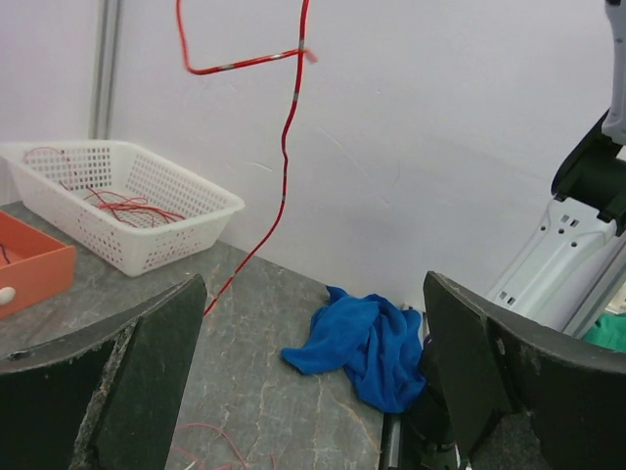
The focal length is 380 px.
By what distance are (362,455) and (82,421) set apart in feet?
1.426

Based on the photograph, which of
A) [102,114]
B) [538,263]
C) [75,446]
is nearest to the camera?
[75,446]

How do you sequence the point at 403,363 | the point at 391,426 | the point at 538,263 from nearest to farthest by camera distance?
the point at 538,263 < the point at 391,426 < the point at 403,363

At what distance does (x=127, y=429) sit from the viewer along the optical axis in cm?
8.8

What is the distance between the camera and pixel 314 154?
729 millimetres

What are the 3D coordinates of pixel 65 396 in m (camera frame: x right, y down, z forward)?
(-0.044, 0.028, 0.066)

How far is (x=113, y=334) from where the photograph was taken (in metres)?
0.087

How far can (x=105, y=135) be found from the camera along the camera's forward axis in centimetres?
81.2

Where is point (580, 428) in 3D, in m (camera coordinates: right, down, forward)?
(0.043, 0.031, 0.062)

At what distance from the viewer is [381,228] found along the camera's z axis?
2.436 feet

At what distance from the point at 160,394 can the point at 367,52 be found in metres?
0.665

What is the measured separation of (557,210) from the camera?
1.353ft

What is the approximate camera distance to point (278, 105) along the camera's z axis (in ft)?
2.349

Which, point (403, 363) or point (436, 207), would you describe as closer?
point (403, 363)

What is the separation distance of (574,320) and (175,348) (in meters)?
0.790

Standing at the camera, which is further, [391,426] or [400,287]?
[400,287]

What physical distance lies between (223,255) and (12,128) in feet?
1.352

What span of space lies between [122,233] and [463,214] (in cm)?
56.1

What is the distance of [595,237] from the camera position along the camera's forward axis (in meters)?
0.388

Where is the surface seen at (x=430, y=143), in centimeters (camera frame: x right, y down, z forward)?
(19.8, -16.4, 67.3)

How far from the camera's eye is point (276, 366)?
519 millimetres

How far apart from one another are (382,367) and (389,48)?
1.679 ft
